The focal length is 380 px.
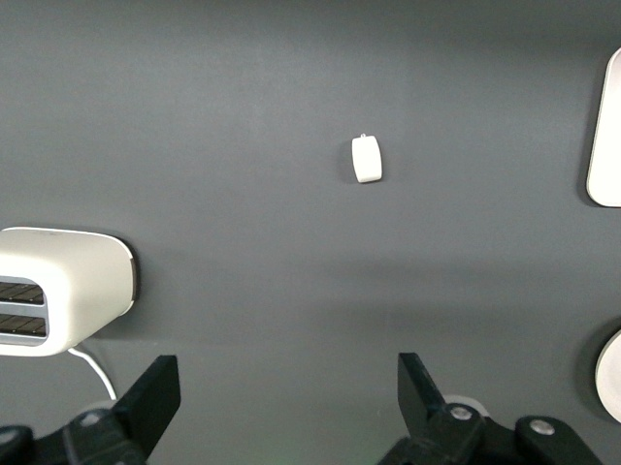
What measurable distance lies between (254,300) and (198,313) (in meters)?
0.096

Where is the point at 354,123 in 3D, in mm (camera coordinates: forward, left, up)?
(542, -59, 164)

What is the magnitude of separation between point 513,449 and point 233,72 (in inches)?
21.84

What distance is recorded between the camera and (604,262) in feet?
1.832

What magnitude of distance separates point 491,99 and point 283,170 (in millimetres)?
311

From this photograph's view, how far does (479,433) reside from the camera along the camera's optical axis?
0.098m

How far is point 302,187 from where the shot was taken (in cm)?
56.3

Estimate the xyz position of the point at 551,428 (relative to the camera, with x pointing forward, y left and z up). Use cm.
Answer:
(9.5, -6.1, -4.9)

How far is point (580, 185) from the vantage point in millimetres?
540

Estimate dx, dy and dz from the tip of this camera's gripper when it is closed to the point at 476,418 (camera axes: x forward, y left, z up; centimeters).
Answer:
(-6.0, -5.6, 1.2)

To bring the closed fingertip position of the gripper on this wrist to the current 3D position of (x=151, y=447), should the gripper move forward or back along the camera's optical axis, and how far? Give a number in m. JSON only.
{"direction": "back", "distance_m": 0.039}

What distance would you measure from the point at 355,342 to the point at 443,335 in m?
0.140

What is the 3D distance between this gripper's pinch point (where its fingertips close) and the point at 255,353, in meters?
0.478

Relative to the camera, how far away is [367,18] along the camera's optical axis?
516 mm

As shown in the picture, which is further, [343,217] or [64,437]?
[343,217]

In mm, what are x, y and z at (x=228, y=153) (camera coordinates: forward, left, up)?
(560, 127, 124)

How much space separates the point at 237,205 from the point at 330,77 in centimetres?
23.2

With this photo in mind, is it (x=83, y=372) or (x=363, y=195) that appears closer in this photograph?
(x=363, y=195)

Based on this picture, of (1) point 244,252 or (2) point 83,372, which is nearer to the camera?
(1) point 244,252

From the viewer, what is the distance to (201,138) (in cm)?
55.8

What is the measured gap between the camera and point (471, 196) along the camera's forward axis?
0.551 m

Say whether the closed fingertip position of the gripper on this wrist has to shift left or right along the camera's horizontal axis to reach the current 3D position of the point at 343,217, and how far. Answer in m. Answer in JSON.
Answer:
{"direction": "right", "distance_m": 0.055}

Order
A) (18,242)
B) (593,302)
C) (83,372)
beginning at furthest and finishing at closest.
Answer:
(83,372)
(593,302)
(18,242)

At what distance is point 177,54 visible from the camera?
538 millimetres

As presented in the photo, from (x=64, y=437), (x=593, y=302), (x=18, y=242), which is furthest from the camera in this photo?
(x=593, y=302)

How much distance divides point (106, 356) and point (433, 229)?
0.578 m

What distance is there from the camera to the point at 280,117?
21.50 inches
